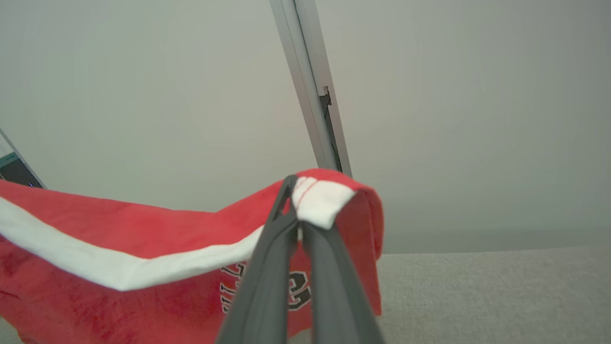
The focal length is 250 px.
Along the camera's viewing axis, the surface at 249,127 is 20.4 inches out.
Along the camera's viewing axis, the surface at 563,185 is 17.2 inches out.
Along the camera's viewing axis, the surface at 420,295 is 8.8 inches out.
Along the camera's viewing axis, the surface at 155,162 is 24.8 inches out.
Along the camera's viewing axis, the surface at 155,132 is 22.8 inches out.
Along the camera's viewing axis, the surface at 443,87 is 15.7 inches out.
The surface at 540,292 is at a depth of 7.8 inches.
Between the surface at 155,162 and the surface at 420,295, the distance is 25.7 inches.
